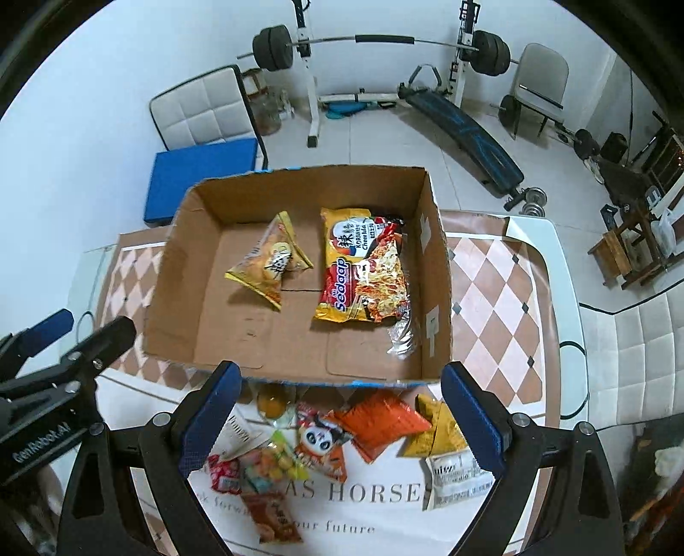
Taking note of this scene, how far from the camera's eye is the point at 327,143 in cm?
148.7

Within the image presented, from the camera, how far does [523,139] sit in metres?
1.411

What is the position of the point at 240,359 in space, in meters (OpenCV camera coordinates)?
(-0.140, 0.095, 0.336)

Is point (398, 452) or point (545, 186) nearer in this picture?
point (398, 452)

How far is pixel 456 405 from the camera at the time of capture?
91 mm

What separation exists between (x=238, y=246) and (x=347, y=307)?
21.3 cm

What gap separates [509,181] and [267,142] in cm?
152.4

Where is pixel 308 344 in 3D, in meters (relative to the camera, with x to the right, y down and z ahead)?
(-0.044, 0.072, 0.338)

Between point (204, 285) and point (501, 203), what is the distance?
4.840 ft

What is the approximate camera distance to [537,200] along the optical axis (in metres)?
1.140

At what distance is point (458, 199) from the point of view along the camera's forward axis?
4.153 feet

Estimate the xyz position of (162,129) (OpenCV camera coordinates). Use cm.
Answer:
(-68.0, -60.1, 69.2)

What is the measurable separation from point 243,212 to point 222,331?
0.616 ft

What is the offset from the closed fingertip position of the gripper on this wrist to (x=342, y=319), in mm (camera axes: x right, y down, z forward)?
(-2, 1, 192)

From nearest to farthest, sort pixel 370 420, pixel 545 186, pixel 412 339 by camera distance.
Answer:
pixel 370 420 < pixel 412 339 < pixel 545 186

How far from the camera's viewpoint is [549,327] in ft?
1.041

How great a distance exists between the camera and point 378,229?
346 millimetres

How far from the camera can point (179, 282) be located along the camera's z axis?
31.9cm

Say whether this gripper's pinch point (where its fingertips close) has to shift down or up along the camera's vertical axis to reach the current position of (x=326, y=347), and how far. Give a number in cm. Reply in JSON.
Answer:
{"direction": "down", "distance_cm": 3.8}

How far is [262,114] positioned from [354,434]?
184.4 centimetres

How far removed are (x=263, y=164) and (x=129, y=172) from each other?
51.3 centimetres

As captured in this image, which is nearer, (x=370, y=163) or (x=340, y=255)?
(x=340, y=255)

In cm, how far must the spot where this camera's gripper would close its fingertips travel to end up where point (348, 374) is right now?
20.3

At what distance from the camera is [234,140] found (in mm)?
814

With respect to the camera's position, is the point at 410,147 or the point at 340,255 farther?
the point at 410,147

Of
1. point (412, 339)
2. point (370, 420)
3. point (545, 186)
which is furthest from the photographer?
point (545, 186)

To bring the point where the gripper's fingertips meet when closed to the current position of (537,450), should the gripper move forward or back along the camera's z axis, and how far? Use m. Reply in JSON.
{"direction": "back", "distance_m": 0.078}
